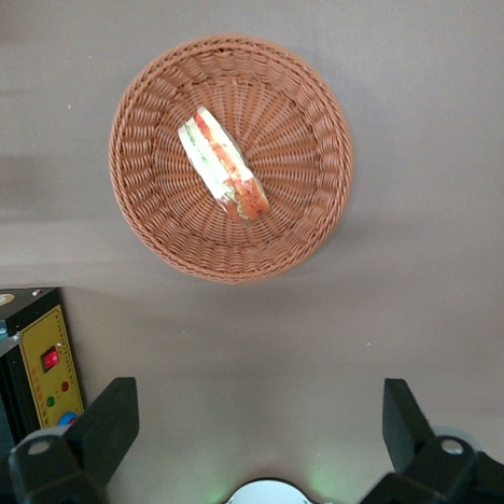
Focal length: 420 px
How far in front of the tool tip does the basket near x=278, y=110 sit along the gripper's axis, ignoring sideways offset? 399 mm
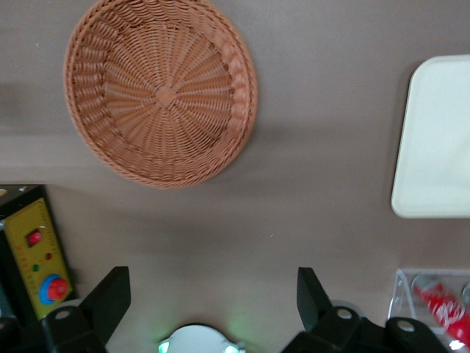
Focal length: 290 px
How far in front of the tool tip does the basket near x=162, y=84 sit along the gripper's axis, ignoring sideways offset? 330 mm
